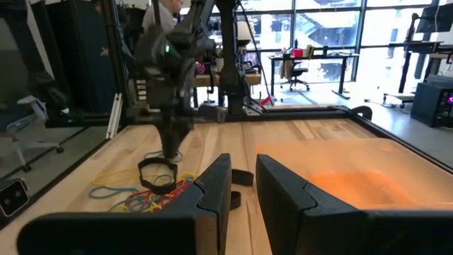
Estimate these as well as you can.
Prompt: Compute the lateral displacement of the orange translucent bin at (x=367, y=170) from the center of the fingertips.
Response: That's 10.2 in to the right.

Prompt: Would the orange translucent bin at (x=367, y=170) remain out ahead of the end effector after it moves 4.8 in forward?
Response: yes

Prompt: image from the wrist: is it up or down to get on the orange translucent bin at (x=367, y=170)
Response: I'd say down.

